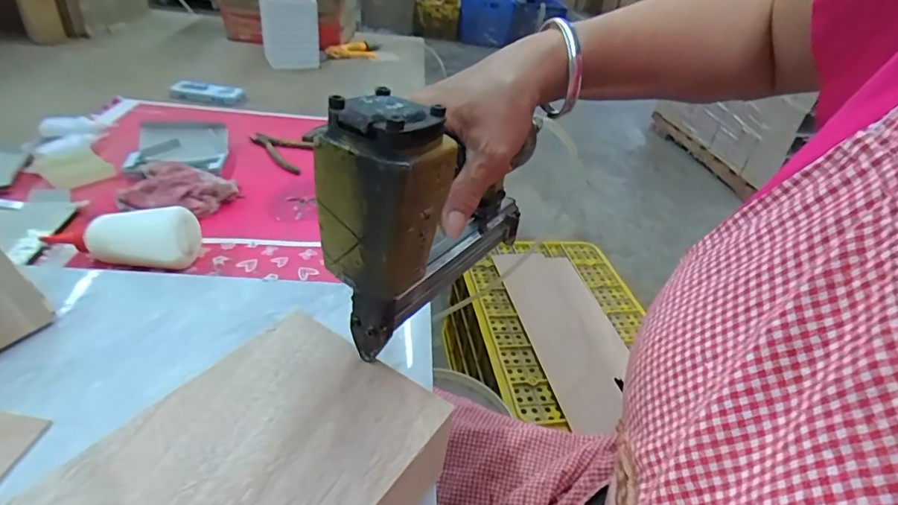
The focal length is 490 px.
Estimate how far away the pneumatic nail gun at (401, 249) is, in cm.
33.7
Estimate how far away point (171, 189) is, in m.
0.615
